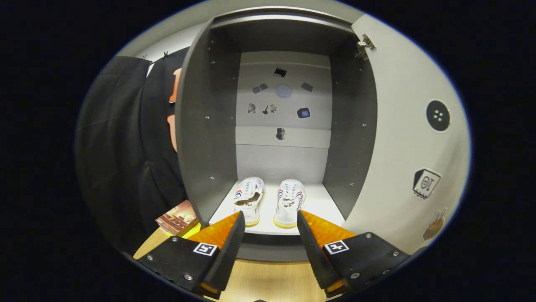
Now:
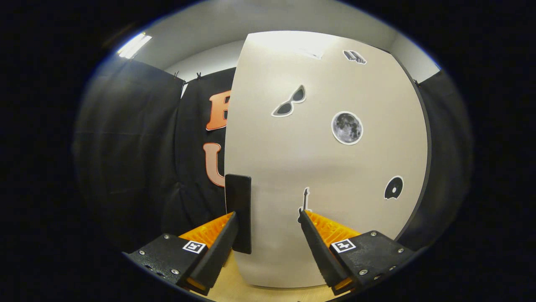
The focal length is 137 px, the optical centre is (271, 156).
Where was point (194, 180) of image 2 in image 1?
[161, 155]
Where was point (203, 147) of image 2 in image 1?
[167, 120]
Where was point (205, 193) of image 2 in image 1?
[175, 168]
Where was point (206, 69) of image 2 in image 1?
[173, 48]
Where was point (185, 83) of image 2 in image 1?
[151, 63]
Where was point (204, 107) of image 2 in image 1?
[168, 82]
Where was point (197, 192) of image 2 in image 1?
[165, 167]
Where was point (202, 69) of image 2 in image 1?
[169, 48]
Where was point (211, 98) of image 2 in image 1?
[175, 72]
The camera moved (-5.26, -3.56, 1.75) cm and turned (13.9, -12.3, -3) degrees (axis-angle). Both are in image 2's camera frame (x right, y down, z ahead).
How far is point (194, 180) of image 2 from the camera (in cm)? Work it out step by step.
In image 1: (161, 155)
Lens distortion: too large to triangulate
Depth ≈ 76.4 cm
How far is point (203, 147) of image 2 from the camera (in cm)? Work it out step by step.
In image 1: (167, 120)
Lens distortion: too large to triangulate
Depth ≈ 75.5 cm
